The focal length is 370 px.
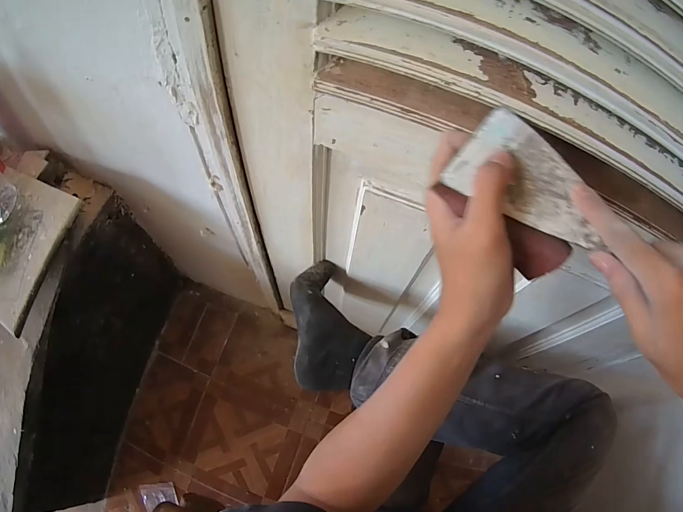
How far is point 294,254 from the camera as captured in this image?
0.61 meters

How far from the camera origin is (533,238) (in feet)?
0.70

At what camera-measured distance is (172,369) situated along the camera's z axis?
0.98 m

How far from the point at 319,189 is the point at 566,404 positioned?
0.44m

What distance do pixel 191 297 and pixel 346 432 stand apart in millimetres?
887

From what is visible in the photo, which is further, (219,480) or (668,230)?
(219,480)

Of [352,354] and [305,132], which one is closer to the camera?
[305,132]

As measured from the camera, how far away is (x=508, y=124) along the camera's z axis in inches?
8.84

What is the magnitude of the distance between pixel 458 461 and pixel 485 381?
566mm

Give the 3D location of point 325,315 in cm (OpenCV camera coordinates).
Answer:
(-2.4, 8.8, 54.5)

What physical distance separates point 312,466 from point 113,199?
2.191 feet

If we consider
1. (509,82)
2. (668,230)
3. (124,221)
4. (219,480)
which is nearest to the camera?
(509,82)

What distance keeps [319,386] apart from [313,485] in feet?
0.73

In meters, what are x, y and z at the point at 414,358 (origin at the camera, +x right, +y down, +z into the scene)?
(0.052, 0.074, 0.257)

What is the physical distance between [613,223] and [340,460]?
0.882ft

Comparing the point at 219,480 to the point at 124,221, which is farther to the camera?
the point at 219,480

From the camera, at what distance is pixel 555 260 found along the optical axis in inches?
8.47

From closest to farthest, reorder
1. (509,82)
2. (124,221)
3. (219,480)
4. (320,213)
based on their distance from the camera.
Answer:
(509,82), (320,213), (124,221), (219,480)

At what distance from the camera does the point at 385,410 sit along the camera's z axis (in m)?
0.26

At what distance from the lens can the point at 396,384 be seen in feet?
0.87

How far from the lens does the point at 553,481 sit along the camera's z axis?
0.37 m

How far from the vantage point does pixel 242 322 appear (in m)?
1.04

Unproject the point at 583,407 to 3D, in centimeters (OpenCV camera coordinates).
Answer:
(33.4, 21.1, 40.8)
